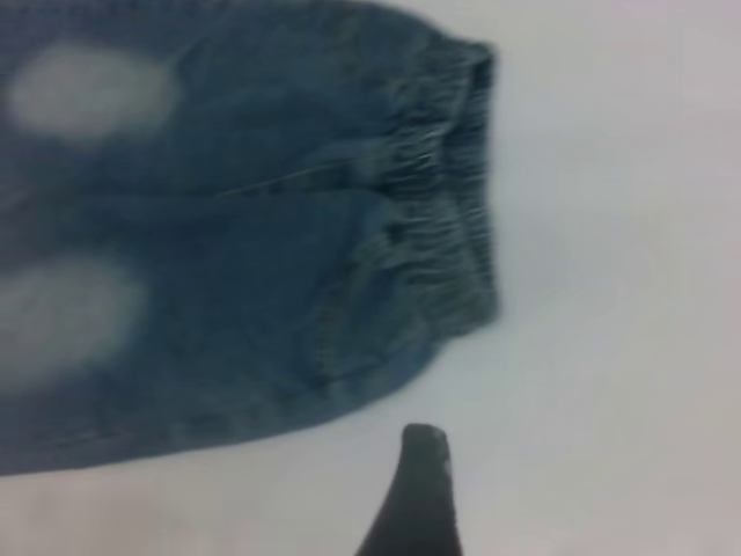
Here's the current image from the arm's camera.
Operator: How broad is the waistband at [450, 210]? Reply in plain English.
Robot: A grasp on the waistband at [450, 210] requires a jaw opening of about 7.6 centimeters.
Operator: Depth to the waistband at [450, 210], please. Reply in plain English.
Robot: From where the picture was taken, the waistband at [450, 210] is about 50.7 centimeters away.
Operator: What distance is there between the waistband at [450, 210] and the pants at [233, 231]? Reply in plain English.
Robot: The actual distance between the waistband at [450, 210] and the pants at [233, 231] is close to 16.5 centimeters.
